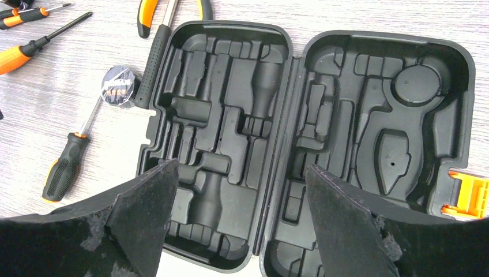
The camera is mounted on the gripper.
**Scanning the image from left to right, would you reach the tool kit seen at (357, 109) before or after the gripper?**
After

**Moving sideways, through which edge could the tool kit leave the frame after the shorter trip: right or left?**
Right

